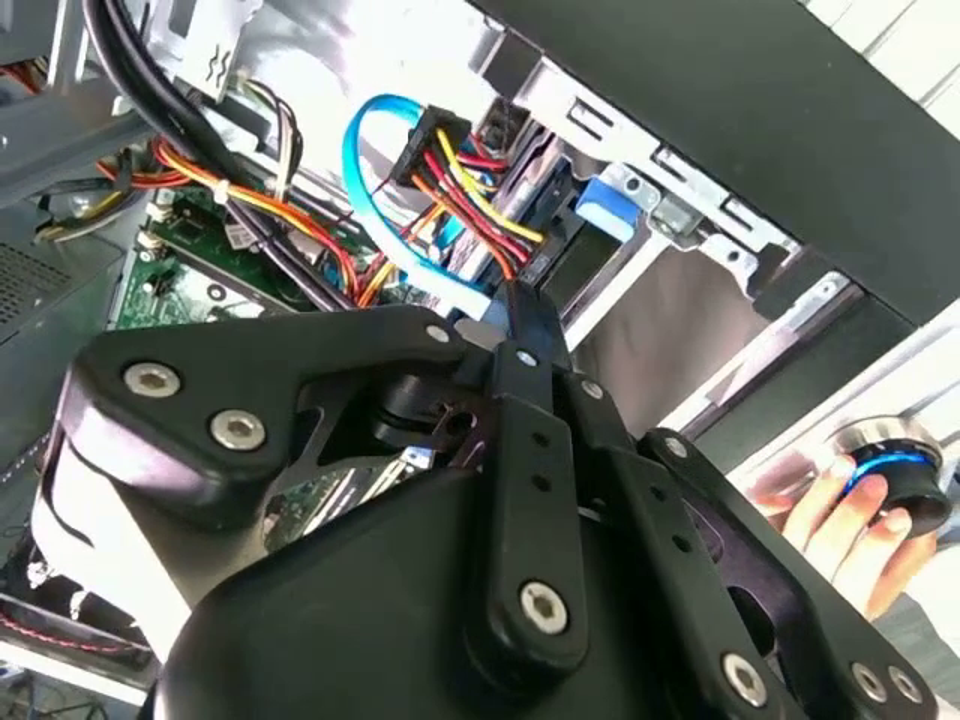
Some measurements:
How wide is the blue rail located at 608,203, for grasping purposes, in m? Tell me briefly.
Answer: Close to 0.012m.
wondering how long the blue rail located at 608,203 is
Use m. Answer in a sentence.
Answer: That's around 0.018m.
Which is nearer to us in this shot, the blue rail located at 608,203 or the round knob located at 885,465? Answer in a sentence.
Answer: That's the blue rail.
